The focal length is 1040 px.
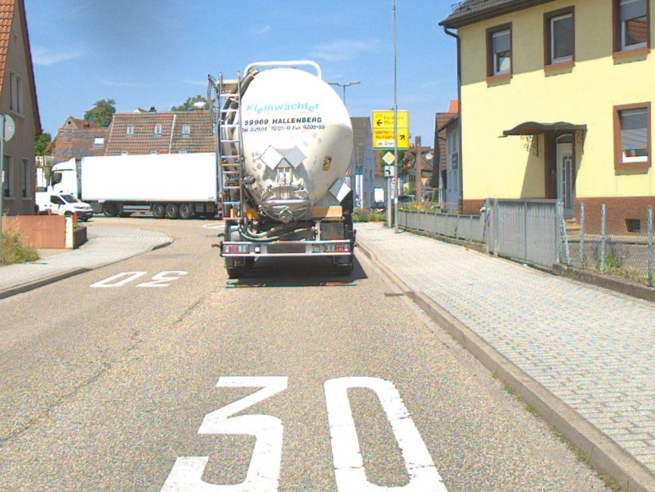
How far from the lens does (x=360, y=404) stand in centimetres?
779

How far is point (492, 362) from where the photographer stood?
9542mm

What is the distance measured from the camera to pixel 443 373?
9.22 m

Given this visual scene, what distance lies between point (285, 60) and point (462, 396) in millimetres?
11312

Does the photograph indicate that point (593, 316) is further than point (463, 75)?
No

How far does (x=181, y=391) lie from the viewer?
830 centimetres

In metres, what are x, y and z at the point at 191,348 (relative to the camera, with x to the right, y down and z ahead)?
(-1.42, 1.02, 10.81)

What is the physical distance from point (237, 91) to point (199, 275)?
5058 millimetres

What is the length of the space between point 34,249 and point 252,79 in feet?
36.9

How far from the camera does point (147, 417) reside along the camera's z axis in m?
7.32

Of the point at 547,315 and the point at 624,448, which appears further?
the point at 547,315

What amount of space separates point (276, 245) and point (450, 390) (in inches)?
382

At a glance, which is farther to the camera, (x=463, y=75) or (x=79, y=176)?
(x=79, y=176)

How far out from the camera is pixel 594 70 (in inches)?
1120

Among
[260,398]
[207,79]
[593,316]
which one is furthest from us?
[207,79]

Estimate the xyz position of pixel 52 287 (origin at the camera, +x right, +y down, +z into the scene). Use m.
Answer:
(-5.06, 0.73, 19.08)

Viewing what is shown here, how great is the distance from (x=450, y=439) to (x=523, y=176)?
1000 inches

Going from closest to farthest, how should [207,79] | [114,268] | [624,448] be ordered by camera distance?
[624,448], [207,79], [114,268]

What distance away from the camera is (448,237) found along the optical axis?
2990 centimetres

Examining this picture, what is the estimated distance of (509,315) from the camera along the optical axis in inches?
483

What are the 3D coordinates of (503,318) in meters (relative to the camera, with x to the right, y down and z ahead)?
(2.02, 0.79, 11.99)

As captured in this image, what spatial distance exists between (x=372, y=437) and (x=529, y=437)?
1029mm

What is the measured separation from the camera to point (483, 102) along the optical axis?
33193 mm
